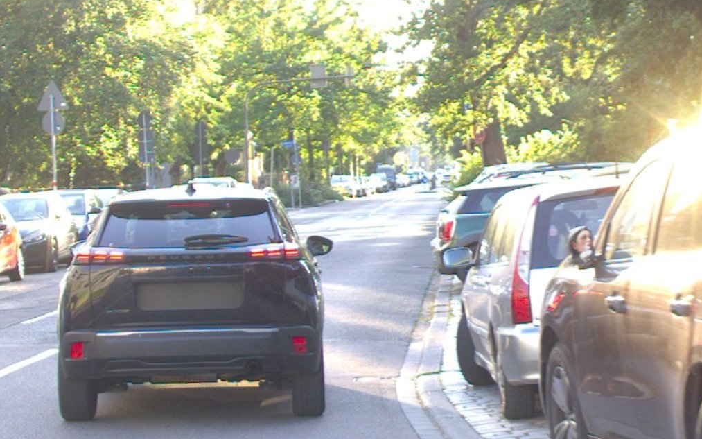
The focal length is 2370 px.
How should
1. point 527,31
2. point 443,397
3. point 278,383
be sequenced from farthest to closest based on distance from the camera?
point 527,31 > point 443,397 > point 278,383

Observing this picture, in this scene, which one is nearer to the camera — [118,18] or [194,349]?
[194,349]

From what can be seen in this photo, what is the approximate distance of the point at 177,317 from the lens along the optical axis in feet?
49.0

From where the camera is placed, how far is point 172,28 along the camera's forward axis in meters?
79.2

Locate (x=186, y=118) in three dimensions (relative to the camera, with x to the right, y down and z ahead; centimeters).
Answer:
(-537, -327, 7739)

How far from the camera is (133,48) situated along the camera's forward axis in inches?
2930

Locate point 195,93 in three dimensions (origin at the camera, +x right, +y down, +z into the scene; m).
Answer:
(-4.89, -3.93, 74.48)

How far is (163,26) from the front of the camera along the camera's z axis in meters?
78.0

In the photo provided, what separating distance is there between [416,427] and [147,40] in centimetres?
6027

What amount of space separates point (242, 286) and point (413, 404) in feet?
8.55

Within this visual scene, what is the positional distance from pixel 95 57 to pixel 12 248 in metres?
37.6

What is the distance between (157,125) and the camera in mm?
78422

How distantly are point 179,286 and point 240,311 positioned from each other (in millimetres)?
458

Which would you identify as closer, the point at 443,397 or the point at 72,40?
the point at 443,397

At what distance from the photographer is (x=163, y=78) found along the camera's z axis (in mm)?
77340

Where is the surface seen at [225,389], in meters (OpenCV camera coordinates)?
(-0.81, 1.09, 15.37)

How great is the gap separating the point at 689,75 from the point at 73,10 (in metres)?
23.4

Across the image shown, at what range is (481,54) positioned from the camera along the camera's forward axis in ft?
255

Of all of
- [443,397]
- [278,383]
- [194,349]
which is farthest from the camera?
[443,397]

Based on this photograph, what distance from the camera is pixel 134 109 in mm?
73955

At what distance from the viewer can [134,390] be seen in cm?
1557

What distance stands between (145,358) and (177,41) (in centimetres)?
6109
